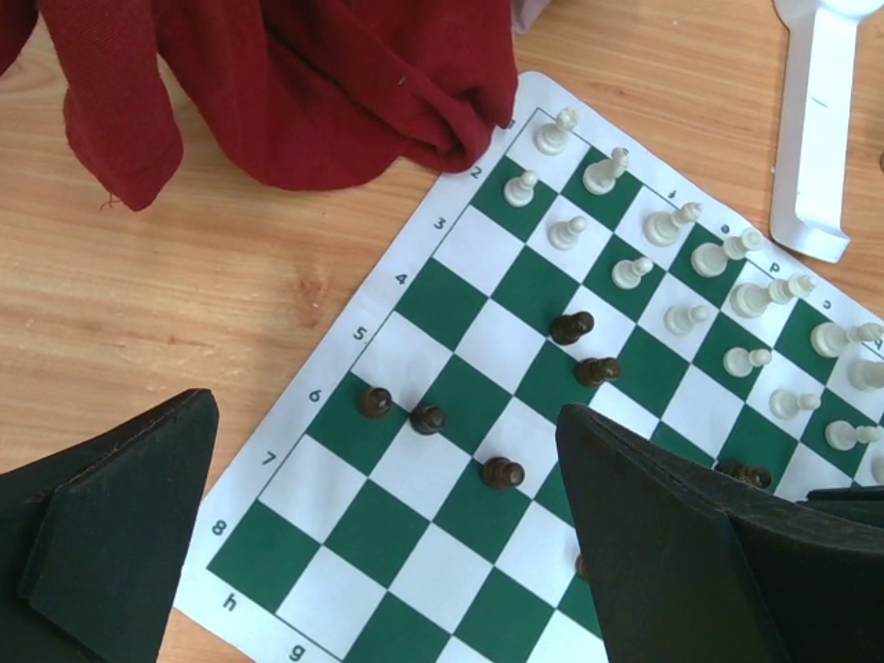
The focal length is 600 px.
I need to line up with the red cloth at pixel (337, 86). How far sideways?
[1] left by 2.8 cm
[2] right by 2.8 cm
[1] left by 2.8 cm
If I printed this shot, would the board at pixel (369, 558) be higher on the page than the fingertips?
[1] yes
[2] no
[2] no
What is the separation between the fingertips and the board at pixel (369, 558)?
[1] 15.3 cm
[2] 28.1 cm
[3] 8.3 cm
[1] 15.3 cm
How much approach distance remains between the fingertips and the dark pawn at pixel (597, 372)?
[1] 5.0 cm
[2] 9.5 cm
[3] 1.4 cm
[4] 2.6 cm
[2] 9.5 cm
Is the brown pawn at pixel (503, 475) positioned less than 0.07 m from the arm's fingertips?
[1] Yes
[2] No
[2] No
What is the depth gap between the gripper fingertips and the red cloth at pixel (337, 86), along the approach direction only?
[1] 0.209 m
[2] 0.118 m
[1] 0.209 m
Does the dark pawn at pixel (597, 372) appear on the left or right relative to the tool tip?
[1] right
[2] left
[1] right
